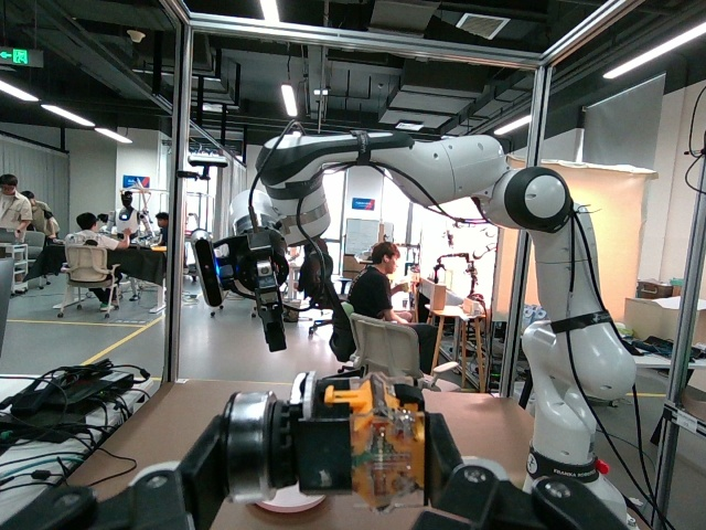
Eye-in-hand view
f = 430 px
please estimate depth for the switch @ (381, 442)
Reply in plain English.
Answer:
I'd say 0.135m.
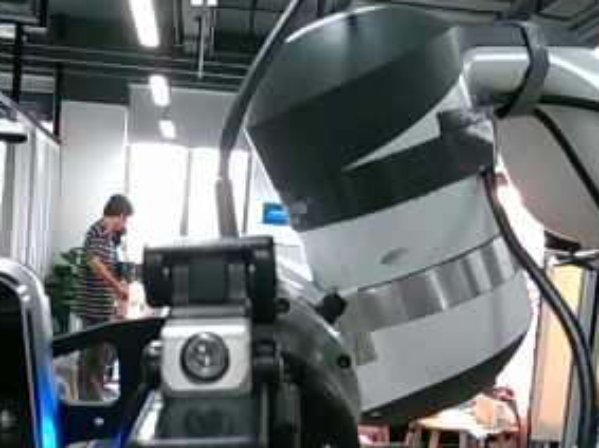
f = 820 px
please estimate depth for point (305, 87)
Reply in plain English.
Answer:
I'd say 0.374m.
